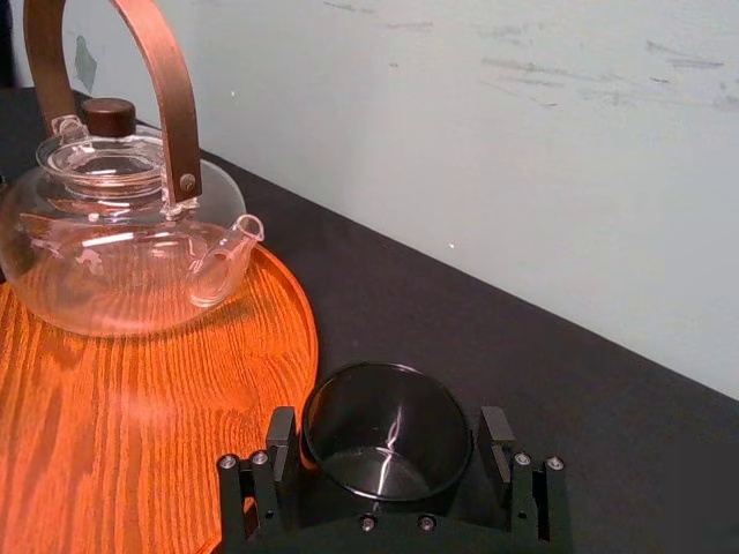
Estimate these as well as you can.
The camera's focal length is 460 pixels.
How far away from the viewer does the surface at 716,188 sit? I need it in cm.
27.2

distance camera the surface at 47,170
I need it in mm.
249

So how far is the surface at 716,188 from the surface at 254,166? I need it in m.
0.431

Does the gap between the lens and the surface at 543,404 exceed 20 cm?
yes

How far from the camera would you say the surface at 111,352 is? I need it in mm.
266

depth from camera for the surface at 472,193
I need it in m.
0.369

